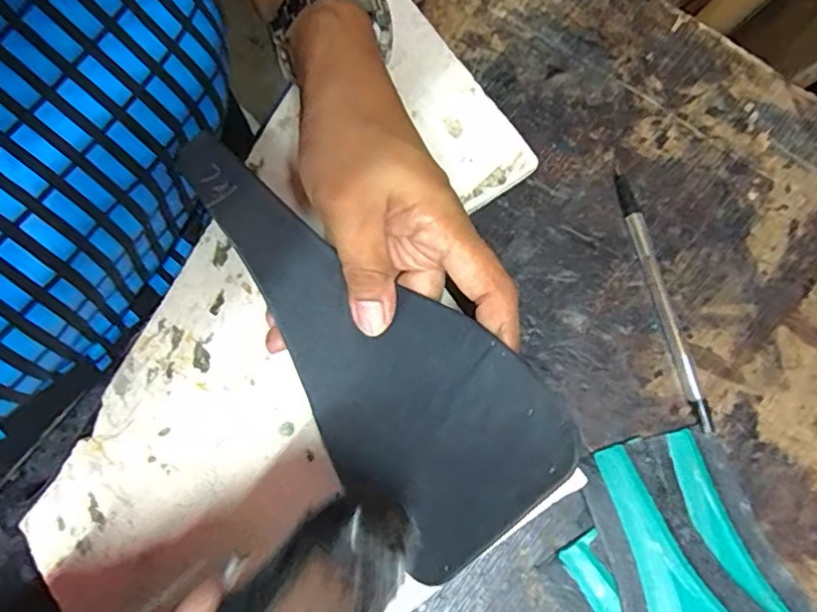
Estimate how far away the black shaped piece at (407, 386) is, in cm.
24.3
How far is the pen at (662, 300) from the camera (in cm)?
30.5
